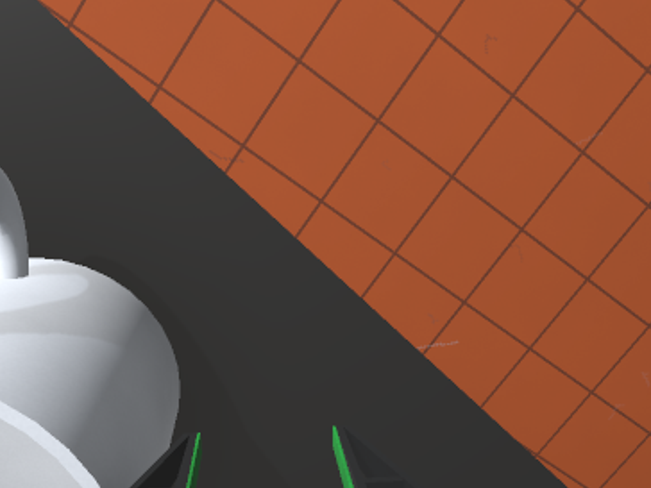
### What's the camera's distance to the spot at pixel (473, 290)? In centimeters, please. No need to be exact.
21 centimeters

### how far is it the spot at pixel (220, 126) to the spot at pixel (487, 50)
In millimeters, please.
85 millimeters

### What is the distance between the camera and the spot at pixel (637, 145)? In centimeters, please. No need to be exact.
21 centimeters

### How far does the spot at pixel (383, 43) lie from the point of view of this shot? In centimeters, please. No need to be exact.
19 centimeters

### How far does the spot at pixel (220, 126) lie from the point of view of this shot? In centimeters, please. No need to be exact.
19 centimeters

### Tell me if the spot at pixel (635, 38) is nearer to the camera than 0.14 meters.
No

